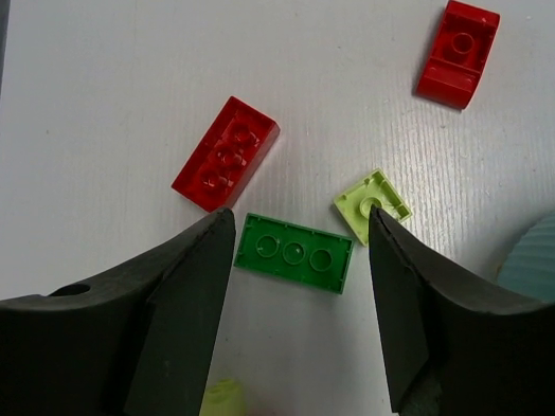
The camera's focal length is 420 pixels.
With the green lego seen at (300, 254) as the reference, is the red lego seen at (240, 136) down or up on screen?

up

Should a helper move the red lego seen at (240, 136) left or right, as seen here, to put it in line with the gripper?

right

